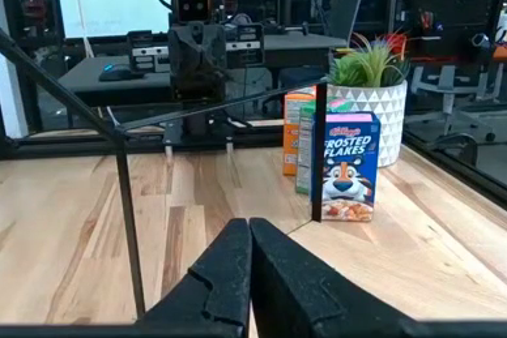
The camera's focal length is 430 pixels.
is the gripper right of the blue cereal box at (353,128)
no
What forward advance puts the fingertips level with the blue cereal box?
35.8 cm
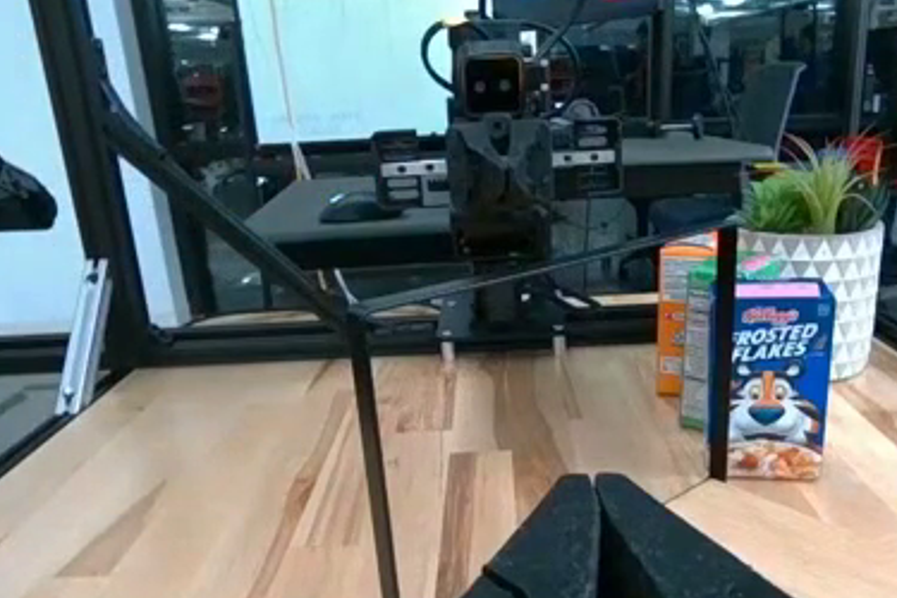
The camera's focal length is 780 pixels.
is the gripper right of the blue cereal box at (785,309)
no
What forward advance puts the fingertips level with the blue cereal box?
35.8 cm
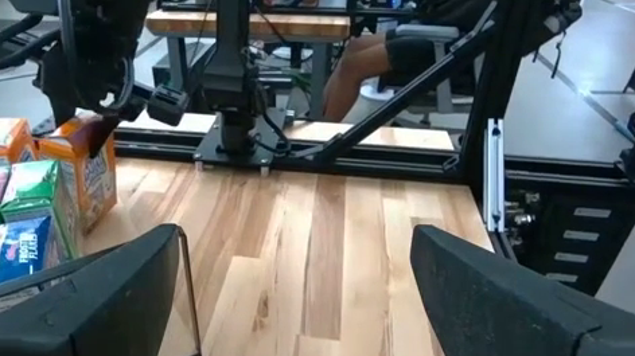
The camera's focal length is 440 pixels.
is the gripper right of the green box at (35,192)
yes
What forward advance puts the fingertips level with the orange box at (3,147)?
30.8 cm
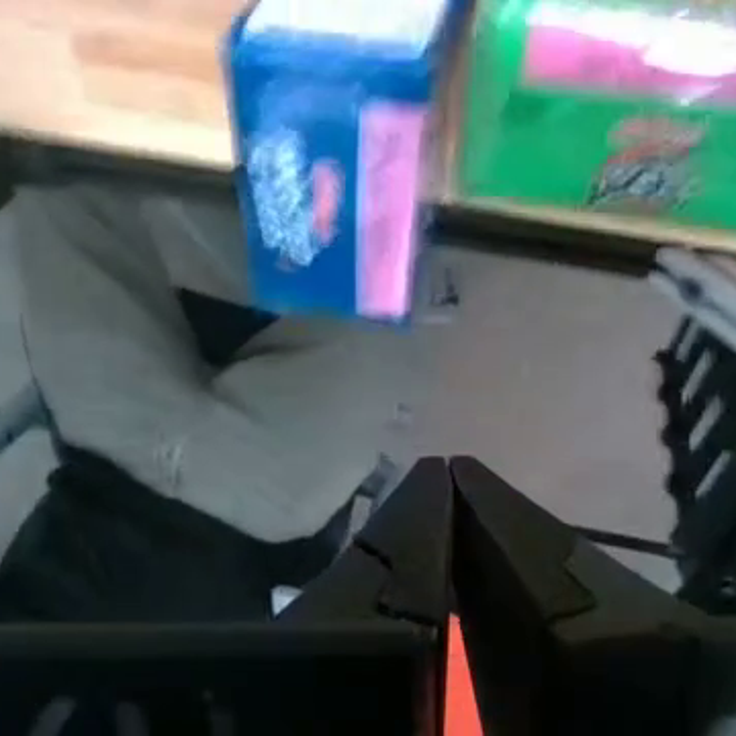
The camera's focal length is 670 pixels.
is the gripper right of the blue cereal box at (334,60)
yes
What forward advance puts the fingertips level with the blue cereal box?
4.9 cm
